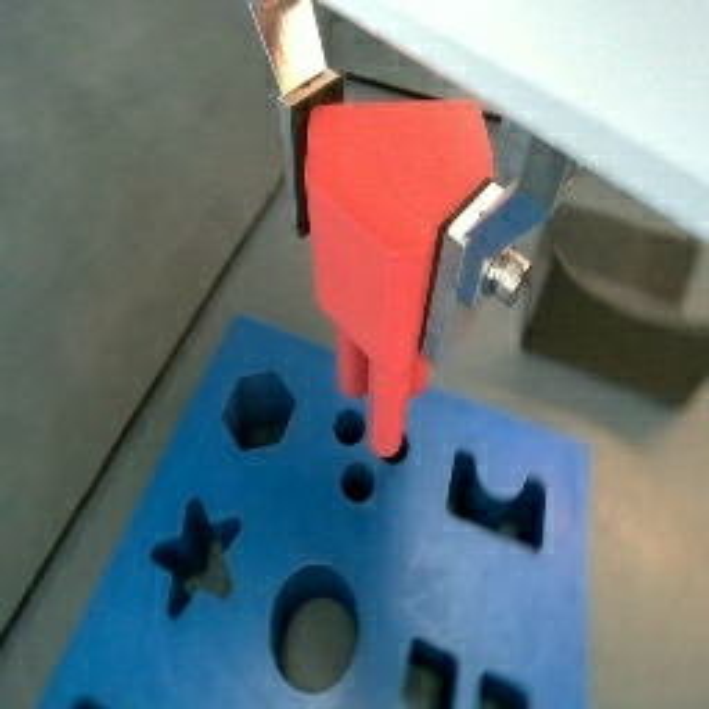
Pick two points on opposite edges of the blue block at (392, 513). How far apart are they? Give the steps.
True size: about 24.1 cm
Edges: (137, 513), (585, 513)
Size in the image = 585 - 137 = 448 px
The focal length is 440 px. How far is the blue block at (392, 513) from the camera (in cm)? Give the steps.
Distance = focal length * true size / size in the image = 440 * 24.1 / 448 = 23.7 cm
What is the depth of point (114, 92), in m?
0.28
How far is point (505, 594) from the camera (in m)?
0.21
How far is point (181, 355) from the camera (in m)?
0.34
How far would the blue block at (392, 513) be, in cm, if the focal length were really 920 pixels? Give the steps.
Distance = focal length * true size / size in the image = 920 * 24.1 / 448 = 49.5 cm
